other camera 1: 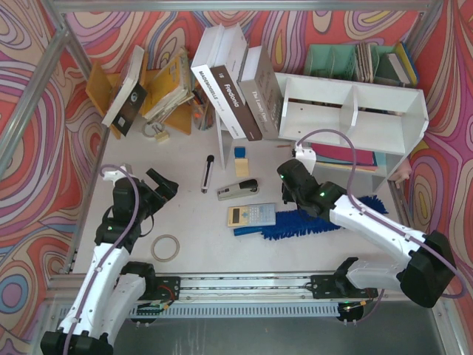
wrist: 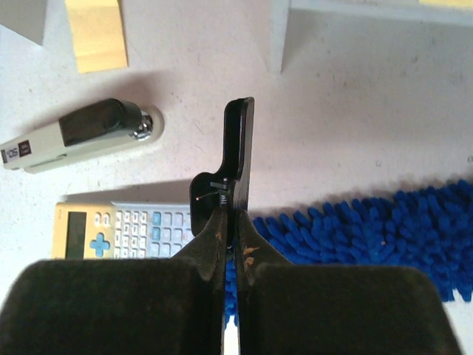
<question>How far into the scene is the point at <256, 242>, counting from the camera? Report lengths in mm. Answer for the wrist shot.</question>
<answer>98 mm.</answer>
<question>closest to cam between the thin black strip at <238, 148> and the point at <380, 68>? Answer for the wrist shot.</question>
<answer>The thin black strip at <238, 148>.</answer>
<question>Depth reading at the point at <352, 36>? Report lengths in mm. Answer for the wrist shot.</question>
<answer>263 mm.</answer>
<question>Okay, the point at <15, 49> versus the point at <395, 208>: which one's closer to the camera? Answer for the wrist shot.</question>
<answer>The point at <395, 208>.</answer>
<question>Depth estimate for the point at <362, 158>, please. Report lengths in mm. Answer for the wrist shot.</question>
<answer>266 mm.</answer>
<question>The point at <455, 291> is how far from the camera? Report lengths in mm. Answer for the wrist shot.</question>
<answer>260 mm.</answer>
